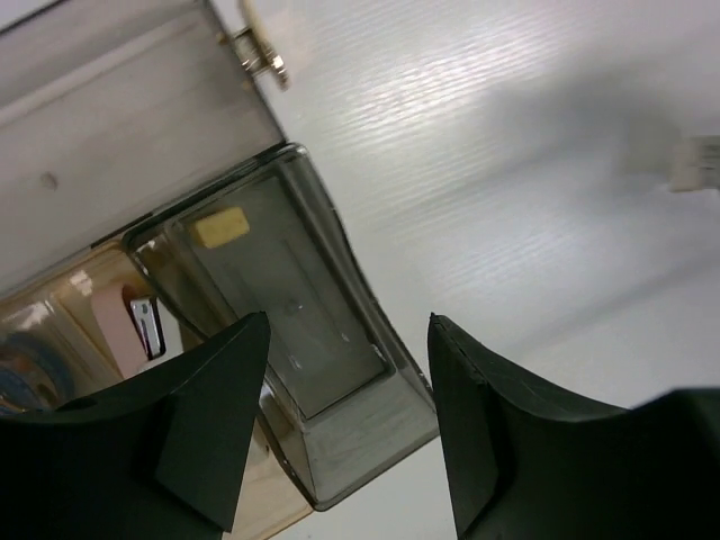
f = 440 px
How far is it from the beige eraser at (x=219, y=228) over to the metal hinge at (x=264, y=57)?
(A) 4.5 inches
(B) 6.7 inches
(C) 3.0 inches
(C)

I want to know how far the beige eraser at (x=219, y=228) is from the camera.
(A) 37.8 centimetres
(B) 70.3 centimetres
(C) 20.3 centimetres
(C)

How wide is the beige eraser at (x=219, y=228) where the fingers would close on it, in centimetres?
1.5 centimetres.

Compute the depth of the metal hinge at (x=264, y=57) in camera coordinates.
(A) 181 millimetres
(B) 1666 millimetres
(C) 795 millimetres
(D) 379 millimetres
(A)

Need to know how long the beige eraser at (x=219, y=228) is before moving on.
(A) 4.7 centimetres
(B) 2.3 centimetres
(B)

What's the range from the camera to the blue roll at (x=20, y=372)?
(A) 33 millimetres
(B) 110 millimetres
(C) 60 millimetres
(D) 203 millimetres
(D)

